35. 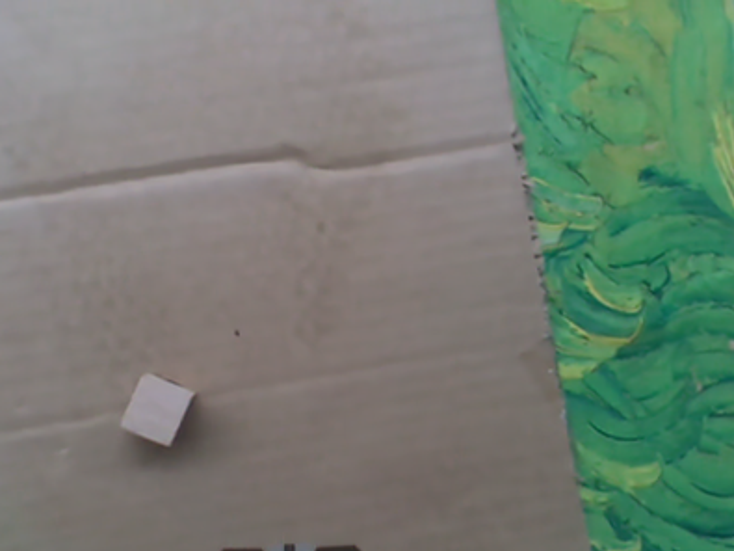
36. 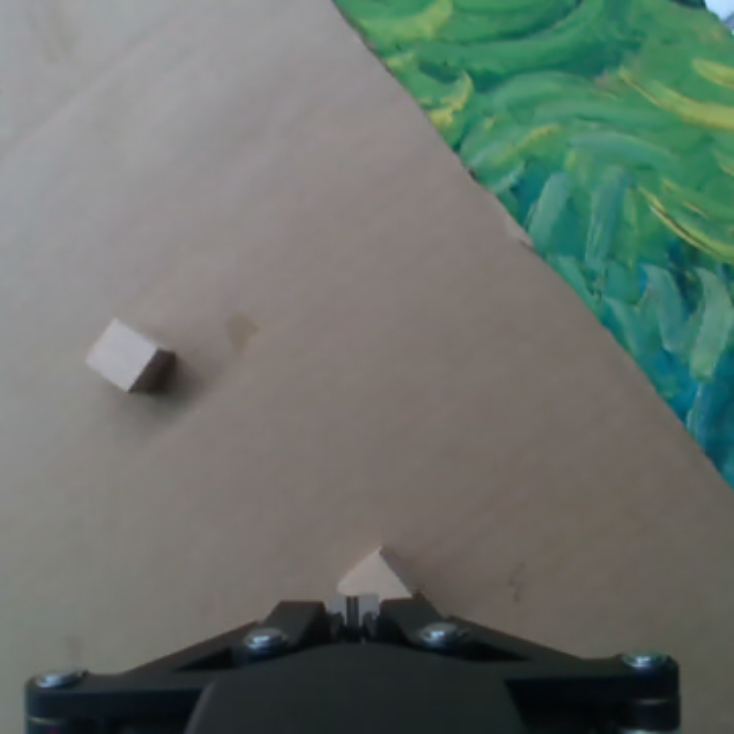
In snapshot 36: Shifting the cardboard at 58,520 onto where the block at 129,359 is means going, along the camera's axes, 3.2 centimeters to the right, 6.1 centimeters up and 2.0 centimeters back.
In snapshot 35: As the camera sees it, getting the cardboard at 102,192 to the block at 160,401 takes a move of 2.4 centimeters to the right, 7.7 centimeters down and 1.4 centimeters back.
